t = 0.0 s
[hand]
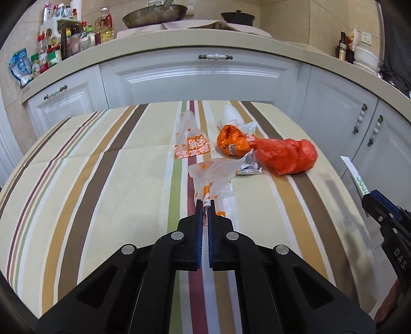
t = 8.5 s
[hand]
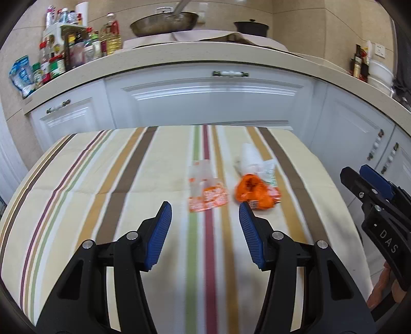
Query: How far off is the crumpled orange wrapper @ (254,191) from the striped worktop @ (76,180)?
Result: roughly 32.5 centimetres
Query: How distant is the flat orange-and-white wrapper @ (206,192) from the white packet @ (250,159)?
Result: Straight line: 8.5 centimetres.
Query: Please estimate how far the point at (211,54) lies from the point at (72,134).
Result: About 53.4 centimetres.
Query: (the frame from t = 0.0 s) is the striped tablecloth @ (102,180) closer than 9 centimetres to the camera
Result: no
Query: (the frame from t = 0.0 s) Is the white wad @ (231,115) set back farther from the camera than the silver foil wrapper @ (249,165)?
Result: yes
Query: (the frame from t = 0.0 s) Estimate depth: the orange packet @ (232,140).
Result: Approximately 20.9 centimetres.
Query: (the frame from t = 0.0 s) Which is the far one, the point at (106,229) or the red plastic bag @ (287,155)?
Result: The red plastic bag @ (287,155) is further away.
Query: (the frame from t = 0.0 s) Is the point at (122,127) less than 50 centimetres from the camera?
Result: yes
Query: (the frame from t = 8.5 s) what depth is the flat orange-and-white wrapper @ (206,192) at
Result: Close to 21.0 centimetres.
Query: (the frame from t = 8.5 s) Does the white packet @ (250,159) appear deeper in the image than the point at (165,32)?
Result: no
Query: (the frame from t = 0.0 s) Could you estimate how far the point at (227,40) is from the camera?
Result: Somewhere near 40.3 centimetres.
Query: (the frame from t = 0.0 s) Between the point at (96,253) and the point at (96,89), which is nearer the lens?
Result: That's the point at (96,253).
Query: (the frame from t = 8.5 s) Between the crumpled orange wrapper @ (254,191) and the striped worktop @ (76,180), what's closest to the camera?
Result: The crumpled orange wrapper is closer.
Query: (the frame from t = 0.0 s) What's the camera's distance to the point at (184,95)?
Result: 52.6 centimetres.
